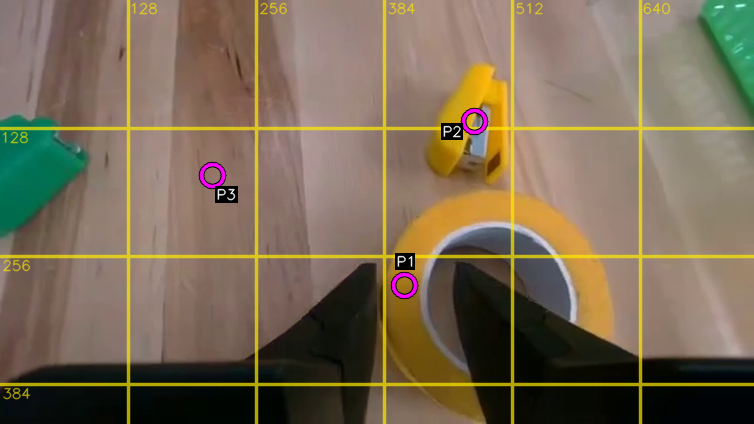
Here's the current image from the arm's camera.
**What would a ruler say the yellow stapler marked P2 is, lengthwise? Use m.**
0.04

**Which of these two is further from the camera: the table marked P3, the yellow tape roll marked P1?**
table

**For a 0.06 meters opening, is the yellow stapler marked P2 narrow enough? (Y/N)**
Y

